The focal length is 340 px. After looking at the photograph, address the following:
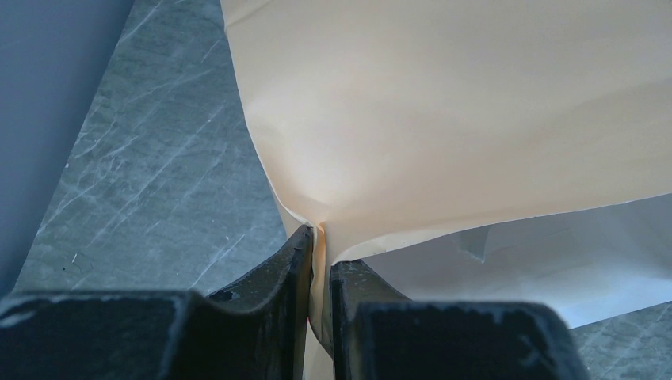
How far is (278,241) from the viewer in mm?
334

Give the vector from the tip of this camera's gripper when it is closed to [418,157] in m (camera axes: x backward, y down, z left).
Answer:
(-0.068, -0.039, -0.059)

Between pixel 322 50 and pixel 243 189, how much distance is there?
16.3cm

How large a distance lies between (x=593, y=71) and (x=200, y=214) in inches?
13.39

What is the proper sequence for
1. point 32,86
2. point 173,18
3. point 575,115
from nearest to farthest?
point 575,115 < point 32,86 < point 173,18

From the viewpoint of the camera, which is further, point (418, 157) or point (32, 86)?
point (32, 86)

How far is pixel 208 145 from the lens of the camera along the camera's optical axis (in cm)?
34.3

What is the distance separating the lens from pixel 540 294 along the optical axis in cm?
31.1

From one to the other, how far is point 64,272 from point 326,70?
333mm

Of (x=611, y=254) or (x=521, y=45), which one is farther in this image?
(x=611, y=254)

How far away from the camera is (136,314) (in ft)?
0.11

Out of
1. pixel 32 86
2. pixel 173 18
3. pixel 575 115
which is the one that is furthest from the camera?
pixel 173 18

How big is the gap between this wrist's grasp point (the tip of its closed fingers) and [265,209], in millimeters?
197

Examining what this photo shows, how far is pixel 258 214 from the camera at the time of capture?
33.6 centimetres

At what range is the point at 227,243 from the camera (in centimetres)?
33.6

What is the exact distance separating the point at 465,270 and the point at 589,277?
4.69 inches

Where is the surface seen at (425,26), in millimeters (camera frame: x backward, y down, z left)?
(-230, -112, -61)

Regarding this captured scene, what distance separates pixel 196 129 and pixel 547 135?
0.30 metres

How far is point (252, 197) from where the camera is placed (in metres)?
0.34

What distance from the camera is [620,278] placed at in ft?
1.03

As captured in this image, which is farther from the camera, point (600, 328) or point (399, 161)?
point (600, 328)

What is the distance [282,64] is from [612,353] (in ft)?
1.26

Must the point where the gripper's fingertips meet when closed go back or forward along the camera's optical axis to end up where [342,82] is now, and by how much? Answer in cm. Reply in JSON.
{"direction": "forward", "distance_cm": 8.0}

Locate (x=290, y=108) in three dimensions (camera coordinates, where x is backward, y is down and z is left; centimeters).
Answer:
(-23.1, -5.6, 3.0)

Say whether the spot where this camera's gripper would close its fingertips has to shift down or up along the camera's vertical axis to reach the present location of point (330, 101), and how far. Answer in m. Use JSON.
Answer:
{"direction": "up", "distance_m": 0.078}

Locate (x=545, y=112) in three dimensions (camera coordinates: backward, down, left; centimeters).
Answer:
(-21.5, -5.1, -13.4)

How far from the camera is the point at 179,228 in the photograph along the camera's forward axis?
339 mm
